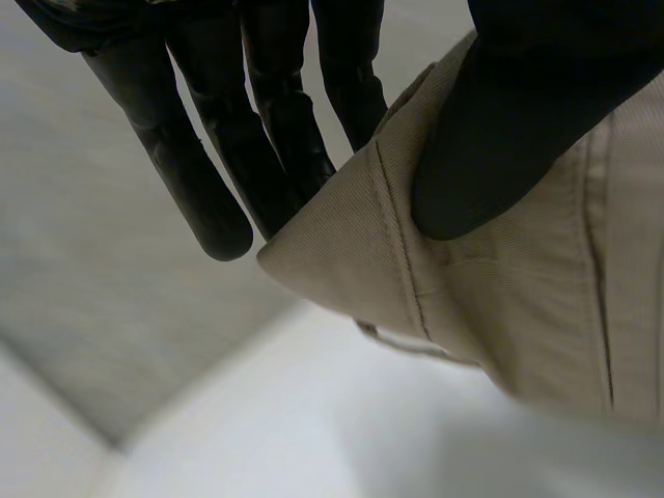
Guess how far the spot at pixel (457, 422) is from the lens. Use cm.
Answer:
28.6 centimetres from the camera.
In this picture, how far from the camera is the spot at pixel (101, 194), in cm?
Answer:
It's roughly 56.6 centimetres from the lens.
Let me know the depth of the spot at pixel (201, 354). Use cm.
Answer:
That's 63.2 centimetres.
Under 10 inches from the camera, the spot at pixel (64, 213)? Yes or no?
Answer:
No.
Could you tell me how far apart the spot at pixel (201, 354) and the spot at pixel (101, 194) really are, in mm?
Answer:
Looks like 276 millimetres.
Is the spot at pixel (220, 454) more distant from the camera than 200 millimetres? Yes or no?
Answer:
Yes.
